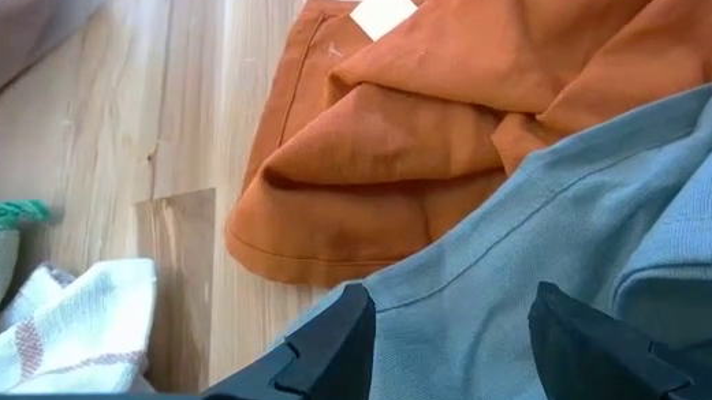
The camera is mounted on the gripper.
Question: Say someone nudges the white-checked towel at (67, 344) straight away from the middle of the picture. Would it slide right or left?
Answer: left

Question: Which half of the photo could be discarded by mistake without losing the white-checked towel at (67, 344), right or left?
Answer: right

